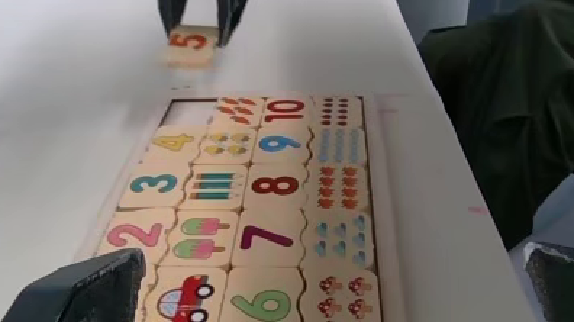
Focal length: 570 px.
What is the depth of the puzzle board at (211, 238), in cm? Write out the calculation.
Real span ≈ 12.6 cm
Opposite edges: (87, 240), (394, 236)
Span in pixels = √((394 - 87)² + (240 - 236)²) = 307 px
Depth = focal length · real span / span in pixels = 570 · 12.6 / 307 = 23.4 cm
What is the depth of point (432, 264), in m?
0.222
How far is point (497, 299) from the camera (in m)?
0.207
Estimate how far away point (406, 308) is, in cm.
20.4
